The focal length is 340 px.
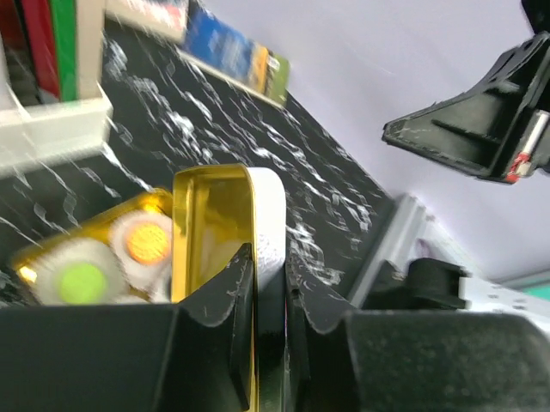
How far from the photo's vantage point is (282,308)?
0.117 meters

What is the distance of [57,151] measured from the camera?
38.3cm

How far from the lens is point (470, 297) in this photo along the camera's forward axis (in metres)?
0.414

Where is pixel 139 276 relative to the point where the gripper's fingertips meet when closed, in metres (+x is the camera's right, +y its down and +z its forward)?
(-0.151, 0.056, 0.224)

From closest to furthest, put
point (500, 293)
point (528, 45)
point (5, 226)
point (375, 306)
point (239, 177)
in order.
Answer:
point (239, 177) → point (528, 45) → point (5, 226) → point (500, 293) → point (375, 306)

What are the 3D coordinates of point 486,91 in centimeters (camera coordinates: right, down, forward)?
(15.1, -8.5, 23.8)

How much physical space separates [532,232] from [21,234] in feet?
2.735

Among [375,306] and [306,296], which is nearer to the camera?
[306,296]

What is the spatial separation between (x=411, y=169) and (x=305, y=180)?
0.869 ft

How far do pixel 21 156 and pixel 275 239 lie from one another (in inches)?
14.51

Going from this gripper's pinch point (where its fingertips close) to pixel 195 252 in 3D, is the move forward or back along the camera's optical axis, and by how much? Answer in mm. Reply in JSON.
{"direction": "forward", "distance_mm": 37}

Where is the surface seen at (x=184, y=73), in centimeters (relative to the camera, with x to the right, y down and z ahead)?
(-15.6, -23.0, 56.3)

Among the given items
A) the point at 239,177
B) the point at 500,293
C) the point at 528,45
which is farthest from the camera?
the point at 500,293

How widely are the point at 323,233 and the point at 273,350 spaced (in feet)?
1.495

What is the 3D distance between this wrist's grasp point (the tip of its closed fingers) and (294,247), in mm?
374

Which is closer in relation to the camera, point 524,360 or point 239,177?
point 524,360

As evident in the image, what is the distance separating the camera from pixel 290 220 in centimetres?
53.8

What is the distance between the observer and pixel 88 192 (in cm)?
39.9

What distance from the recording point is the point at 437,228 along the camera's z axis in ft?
2.416

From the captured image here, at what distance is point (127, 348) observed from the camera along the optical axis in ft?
0.103

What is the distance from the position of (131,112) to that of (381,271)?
47.5 cm

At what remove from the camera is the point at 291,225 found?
536 millimetres

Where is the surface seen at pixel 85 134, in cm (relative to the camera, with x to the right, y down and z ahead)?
(-22.2, -8.7, 38.7)

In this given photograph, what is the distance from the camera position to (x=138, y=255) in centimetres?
38.0

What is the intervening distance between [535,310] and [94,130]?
22.33 inches

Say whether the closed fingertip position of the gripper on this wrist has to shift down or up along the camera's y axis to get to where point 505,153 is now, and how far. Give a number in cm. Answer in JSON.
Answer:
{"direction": "up", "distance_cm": 5.8}

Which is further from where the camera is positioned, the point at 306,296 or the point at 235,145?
the point at 235,145
